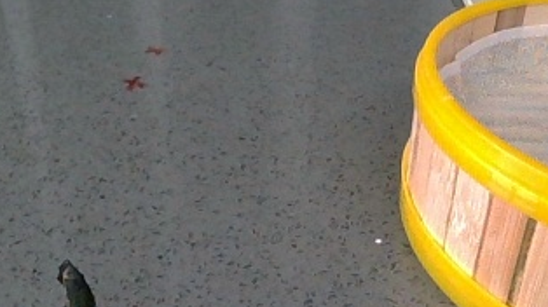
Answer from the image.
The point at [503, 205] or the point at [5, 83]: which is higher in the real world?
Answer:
The point at [503, 205] is higher.
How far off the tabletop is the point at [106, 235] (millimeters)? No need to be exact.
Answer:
Its height is 0 mm.
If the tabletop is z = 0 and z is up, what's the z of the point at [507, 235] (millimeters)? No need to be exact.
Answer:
It's 40 mm up.
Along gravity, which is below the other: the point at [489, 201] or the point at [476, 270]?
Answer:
The point at [476, 270] is lower.
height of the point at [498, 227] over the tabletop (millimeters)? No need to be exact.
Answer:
Its height is 41 mm.
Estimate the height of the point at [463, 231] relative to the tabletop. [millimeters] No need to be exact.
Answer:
Its height is 30 mm.
